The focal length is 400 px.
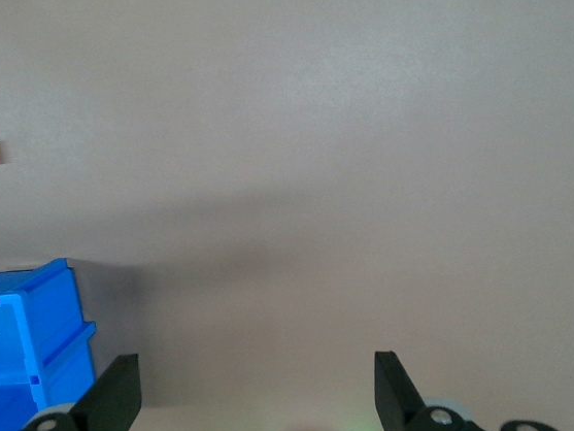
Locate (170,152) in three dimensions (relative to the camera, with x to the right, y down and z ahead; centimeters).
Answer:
(-17.6, -9.6, 60.1)

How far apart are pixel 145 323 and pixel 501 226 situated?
0.589 meters

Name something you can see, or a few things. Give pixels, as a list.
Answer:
- bin (14, 337)

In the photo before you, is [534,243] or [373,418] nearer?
[534,243]

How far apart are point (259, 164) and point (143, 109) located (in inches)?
7.45

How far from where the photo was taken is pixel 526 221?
60.3cm

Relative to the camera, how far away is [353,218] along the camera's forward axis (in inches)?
24.10

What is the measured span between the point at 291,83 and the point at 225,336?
417mm

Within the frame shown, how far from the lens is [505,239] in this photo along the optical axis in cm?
61.0

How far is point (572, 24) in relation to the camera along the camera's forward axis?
54.2 centimetres

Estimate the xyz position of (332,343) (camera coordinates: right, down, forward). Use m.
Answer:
(0.075, 0.212, 0.659)

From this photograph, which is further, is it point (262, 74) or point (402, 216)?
point (402, 216)

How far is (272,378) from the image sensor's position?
26.69 inches

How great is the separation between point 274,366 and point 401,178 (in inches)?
14.64

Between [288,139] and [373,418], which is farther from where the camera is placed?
[373,418]

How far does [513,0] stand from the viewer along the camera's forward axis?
0.538m

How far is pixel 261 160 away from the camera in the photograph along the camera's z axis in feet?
1.964

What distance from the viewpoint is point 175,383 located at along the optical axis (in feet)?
2.257
